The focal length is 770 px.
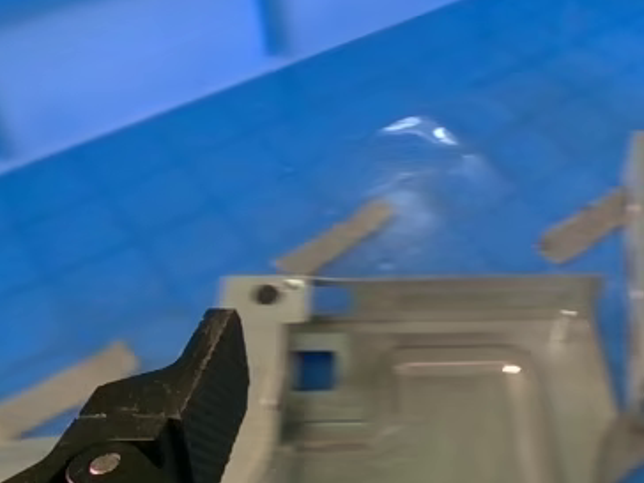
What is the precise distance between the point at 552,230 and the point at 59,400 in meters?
0.162

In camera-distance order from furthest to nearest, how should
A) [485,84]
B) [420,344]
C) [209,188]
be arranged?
1. [485,84]
2. [209,188]
3. [420,344]

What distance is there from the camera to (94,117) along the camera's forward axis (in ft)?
0.985

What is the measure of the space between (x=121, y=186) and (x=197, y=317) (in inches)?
2.70

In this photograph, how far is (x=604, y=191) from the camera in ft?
0.884

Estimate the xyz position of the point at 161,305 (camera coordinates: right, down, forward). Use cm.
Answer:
(-4.8, 2.0, 24.4)

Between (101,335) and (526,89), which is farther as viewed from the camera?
(526,89)

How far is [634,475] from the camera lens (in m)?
0.192

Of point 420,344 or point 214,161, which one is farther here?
point 214,161

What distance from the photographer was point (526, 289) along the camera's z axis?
220 mm

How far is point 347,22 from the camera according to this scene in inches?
13.48

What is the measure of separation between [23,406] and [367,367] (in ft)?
0.308

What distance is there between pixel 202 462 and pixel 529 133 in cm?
21.1

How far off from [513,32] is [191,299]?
200mm

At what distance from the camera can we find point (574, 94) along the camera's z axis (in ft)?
1.026

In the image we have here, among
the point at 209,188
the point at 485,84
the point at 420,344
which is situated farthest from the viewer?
the point at 485,84

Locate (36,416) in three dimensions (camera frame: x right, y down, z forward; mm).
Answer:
(-76, 47, 218)

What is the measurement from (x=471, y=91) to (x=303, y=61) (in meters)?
0.073

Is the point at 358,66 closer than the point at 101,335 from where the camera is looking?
No

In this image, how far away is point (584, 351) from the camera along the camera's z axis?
21.7 centimetres

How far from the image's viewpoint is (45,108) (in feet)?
0.948

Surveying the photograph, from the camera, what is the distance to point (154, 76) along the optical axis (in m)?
0.305

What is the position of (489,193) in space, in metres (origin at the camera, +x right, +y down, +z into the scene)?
(0.060, -0.017, 0.272)
